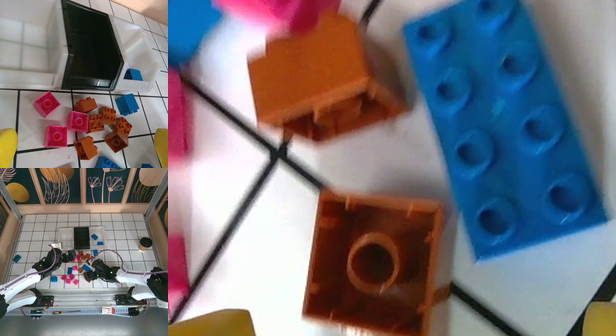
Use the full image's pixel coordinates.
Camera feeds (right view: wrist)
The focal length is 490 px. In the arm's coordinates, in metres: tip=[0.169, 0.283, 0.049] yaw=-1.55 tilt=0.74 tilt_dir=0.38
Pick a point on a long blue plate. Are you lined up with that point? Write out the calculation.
Long blue plate: at (504, 116)
Spot straight below the gripper: (454, 315)
Offset right in the image ≈ 0.018 m
Offset up in the image ≈ 0.046 m
Image right, in the arm's axes = (cos(yaw), sin(yaw)) = (cos(-1.55), sin(-1.55)) = (0.021, -1.000)
Image up, in the arm's axes = (-sin(yaw), cos(yaw)) = (1.000, 0.021)
Move = offset right * image right + offset up * image up = 0.018 * (0.021, -1.000) + 0.046 * (1.000, 0.021) = (0.046, -0.017) m
Target = tip + move = (0.169, 0.283) + (0.046, -0.017) = (0.215, 0.266) m
Length of the move = sqrt(0.046^2 + (-0.017)^2) = 0.049 m
Lined up (within 0.02 m)? 0.049 >= 0.02, so no
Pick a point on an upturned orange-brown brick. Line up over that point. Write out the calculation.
Upturned orange-brown brick: at (372, 265)
Spot straight below the gripper: (454, 315)
Offset right in the image ≈ -0.019 m
Offset up in the image ≈ 0.012 m
Image right, in the arm's axes = (cos(yaw), sin(yaw)) = (cos(-1.55), sin(-1.55)) = (0.021, -1.000)
Image up, in the arm's axes = (-sin(yaw), cos(yaw)) = (1.000, 0.021)
Move = offset right * image right + offset up * image up = -0.019 * (0.021, -1.000) + 0.012 * (1.000, 0.021) = (0.012, 0.019) m
Target = tip + move = (0.169, 0.283) + (0.012, 0.019) = (0.181, 0.302) m
Length of the move = sqrt(0.012^2 + 0.019^2) = 0.022 m
Already lined up (within 0.02 m)? 0.022 >= 0.02, so no
